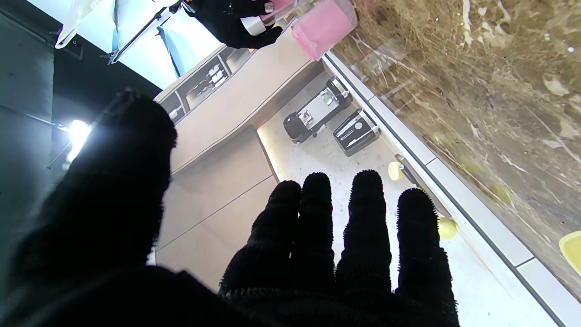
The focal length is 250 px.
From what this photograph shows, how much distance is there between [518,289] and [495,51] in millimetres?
439

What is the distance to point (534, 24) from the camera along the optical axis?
0.470 ft

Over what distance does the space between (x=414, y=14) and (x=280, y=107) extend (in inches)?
26.05

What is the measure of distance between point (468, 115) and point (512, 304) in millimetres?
368

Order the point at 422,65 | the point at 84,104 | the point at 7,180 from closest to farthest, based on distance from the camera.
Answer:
the point at 422,65 → the point at 7,180 → the point at 84,104

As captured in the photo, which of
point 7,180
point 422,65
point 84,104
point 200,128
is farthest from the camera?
point 84,104

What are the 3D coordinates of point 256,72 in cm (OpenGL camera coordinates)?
(-14.2, 35.8, -93.4)

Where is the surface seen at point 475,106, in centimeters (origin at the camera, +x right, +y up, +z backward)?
(18.4, 6.2, -25.0)

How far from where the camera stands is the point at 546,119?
182 millimetres

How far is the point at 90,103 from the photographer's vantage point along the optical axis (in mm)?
2872

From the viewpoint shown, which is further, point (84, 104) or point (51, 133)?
point (84, 104)

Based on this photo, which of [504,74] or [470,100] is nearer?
[504,74]

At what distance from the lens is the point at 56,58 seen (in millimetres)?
2759

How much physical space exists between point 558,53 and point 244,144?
765 millimetres

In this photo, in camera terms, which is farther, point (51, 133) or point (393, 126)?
point (51, 133)

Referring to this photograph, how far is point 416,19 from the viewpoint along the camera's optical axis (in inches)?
9.35

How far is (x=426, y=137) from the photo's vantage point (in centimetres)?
43.7

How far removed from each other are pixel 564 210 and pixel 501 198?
0.107 metres

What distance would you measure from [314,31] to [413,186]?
1.305 feet

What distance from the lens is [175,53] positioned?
2370 mm

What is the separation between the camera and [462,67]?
0.226m

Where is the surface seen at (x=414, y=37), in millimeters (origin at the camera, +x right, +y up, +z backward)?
(128, 137, -262)

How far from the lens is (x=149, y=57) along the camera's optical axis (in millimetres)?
2607
